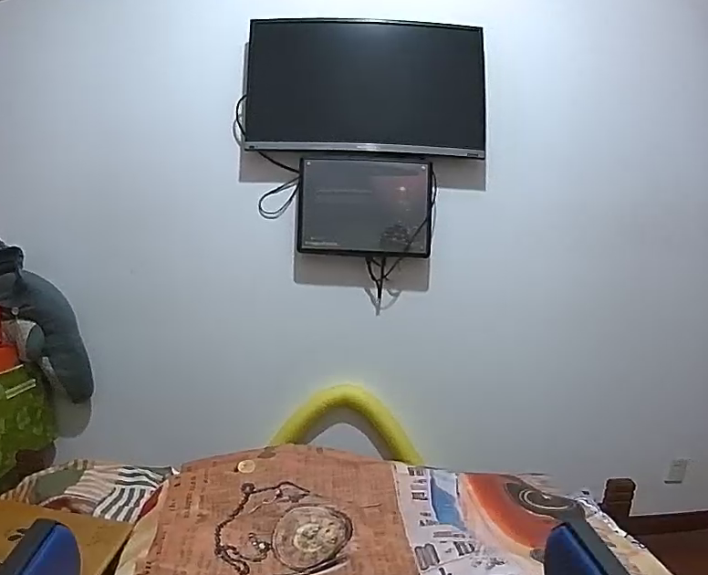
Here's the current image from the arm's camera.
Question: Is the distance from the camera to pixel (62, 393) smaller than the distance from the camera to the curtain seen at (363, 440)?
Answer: I can't answer that: there isn't a curtain in the photo.

Question: Point to the patterned bedspread, then give the depth in meters.
Answer: (310, 563), 0.76 metres

Question: I need to know if the yellow foam tube is closer than 3.5 metres to the camera.
Answer: Yep.

